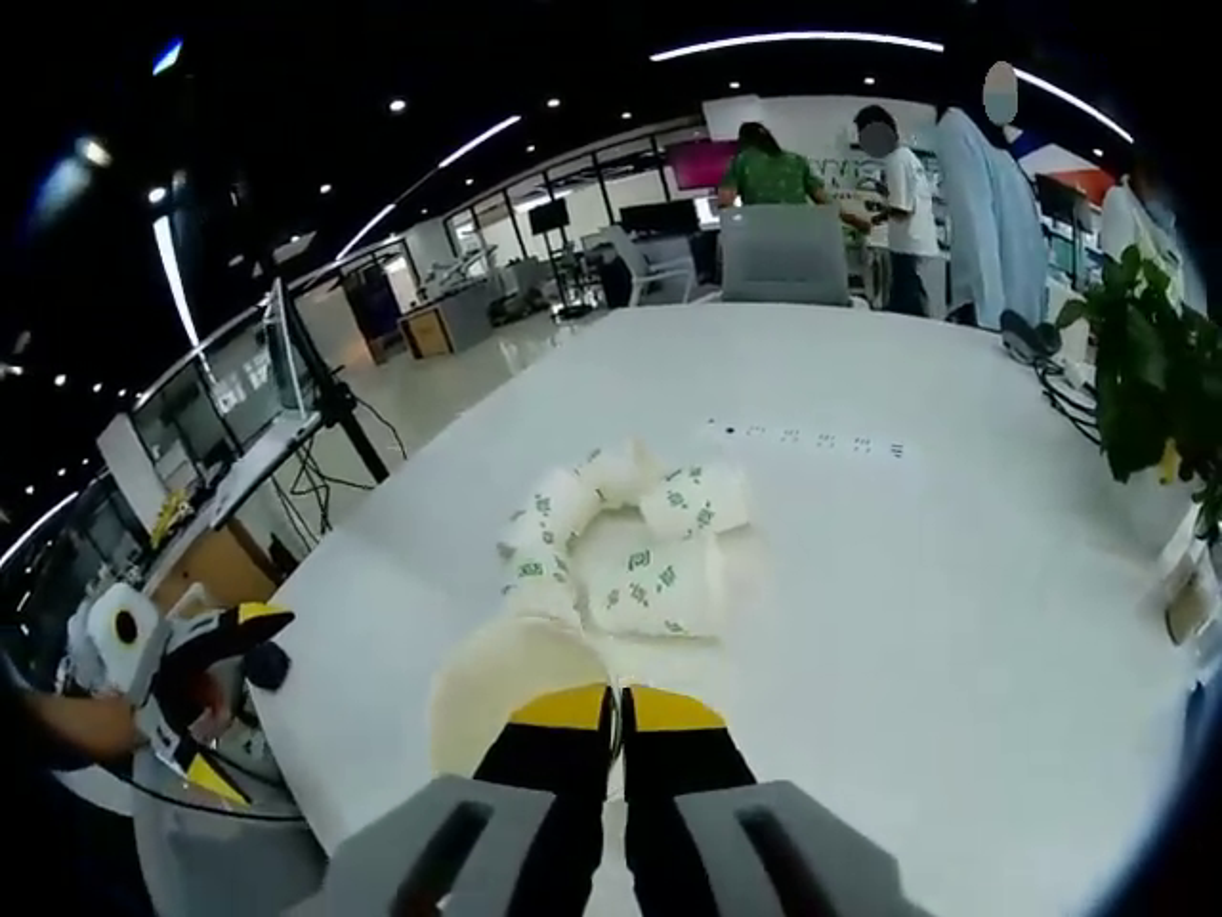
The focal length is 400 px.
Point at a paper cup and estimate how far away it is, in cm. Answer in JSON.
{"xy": [701, 497], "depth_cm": 30.9}
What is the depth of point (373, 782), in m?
0.22
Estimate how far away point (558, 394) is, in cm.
67.4
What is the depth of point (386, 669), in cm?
30.7
